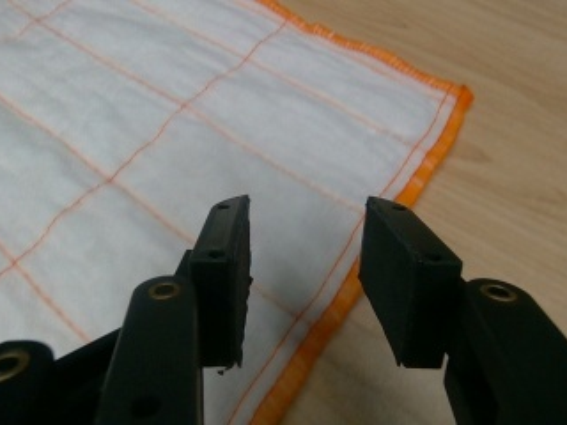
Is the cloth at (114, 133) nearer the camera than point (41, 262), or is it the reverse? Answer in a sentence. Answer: I'd say point (41, 262).
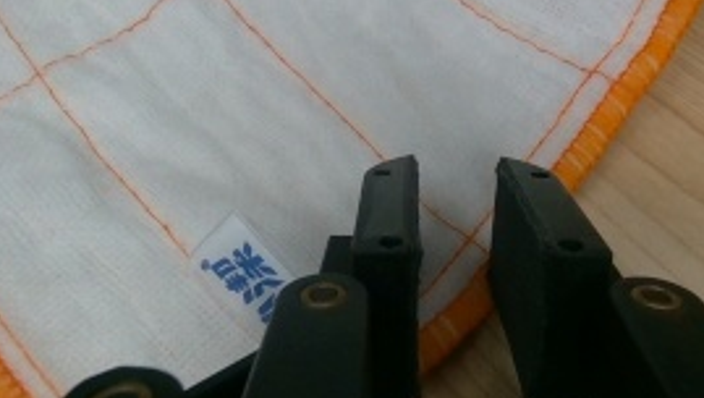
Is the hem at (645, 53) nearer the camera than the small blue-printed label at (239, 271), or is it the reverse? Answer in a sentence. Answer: I'd say the small blue-printed label.
